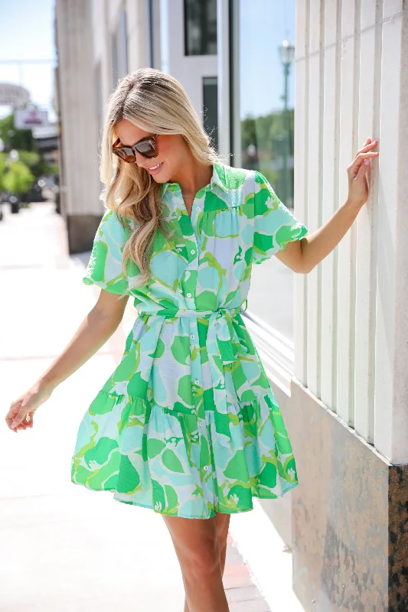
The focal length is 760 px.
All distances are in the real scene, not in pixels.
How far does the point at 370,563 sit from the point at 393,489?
0.29 m

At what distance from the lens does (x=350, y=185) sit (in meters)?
2.14

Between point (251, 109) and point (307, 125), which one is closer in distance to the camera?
point (307, 125)

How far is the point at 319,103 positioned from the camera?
2527mm

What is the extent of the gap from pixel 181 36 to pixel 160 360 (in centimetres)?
521

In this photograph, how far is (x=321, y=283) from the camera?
8.53 feet

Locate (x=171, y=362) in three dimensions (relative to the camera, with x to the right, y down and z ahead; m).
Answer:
(-0.09, 0.16, 2.15)

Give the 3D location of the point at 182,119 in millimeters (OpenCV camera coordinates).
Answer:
(-59, -515, 2098)

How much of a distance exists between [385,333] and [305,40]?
119 centimetres

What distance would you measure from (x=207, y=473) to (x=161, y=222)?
0.72 metres

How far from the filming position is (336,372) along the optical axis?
2.46 meters

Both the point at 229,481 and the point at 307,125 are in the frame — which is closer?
the point at 229,481

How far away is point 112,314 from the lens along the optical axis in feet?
7.51

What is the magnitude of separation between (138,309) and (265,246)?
0.45 m

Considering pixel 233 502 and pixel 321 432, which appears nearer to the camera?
pixel 233 502

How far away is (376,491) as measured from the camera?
211cm

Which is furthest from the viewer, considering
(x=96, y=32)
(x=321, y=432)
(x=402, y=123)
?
(x=96, y=32)

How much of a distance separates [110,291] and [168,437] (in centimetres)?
47

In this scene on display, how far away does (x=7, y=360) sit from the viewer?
683cm

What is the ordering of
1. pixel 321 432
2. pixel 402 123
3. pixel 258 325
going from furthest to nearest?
pixel 258 325 > pixel 321 432 > pixel 402 123

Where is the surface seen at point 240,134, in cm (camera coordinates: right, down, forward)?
(25, -118, 521)

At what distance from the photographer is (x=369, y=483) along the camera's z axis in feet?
7.07

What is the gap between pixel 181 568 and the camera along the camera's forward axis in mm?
2207
